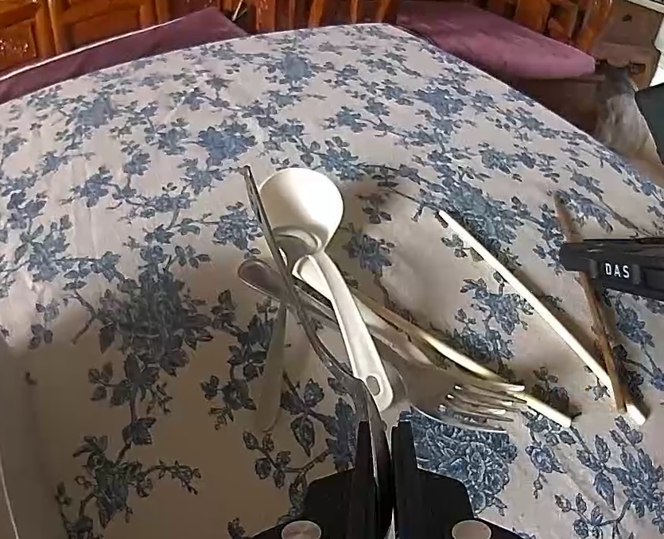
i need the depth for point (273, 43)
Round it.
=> 61 cm
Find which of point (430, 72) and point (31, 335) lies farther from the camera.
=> point (430, 72)
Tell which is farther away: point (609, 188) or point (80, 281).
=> point (609, 188)
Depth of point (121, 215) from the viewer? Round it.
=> 33 cm
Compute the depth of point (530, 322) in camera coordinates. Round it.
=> 27 cm
